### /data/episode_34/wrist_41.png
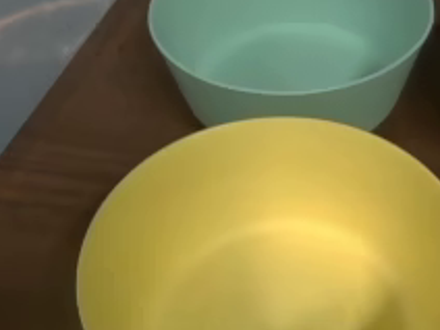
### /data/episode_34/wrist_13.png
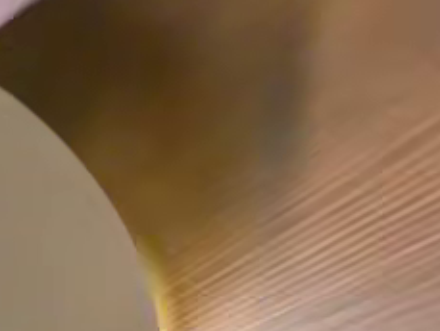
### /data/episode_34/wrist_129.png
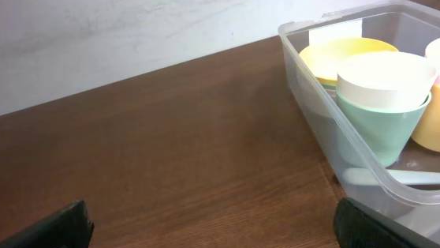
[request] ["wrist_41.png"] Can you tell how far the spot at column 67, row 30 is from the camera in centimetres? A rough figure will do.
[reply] about 35 centimeters
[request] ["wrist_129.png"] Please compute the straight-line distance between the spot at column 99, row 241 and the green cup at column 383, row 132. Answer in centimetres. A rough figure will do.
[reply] about 31 centimeters
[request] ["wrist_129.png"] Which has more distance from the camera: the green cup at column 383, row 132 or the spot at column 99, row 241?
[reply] the spot at column 99, row 241
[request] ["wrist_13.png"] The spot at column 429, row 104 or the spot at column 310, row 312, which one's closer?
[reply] the spot at column 429, row 104
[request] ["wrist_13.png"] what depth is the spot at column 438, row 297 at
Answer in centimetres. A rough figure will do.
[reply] about 18 centimeters
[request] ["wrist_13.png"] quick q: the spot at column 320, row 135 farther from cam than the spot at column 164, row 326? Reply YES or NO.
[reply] NO
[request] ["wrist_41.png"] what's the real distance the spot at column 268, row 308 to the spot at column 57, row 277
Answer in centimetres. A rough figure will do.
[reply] about 8 centimeters
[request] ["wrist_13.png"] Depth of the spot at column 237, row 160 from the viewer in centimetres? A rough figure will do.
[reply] about 20 centimeters
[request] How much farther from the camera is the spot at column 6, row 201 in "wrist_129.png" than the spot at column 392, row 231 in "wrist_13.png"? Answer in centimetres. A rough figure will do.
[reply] 19 centimeters
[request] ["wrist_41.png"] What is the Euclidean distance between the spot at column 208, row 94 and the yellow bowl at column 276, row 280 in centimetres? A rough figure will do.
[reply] about 8 centimeters
